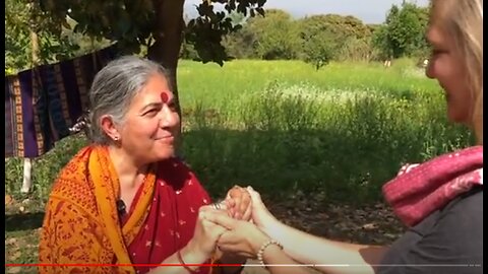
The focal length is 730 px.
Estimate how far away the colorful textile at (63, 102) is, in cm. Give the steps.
Edge pixels: (4, 87), (119, 54)
Real size: about 30.1 cm
Size in the image = sqrt((119 - 4)^2 + (87 - 54)^2) = 120 px
Distance from the camera = focal length * real size / size in the image = 730 * 30.1 / 120 = 183.1 cm
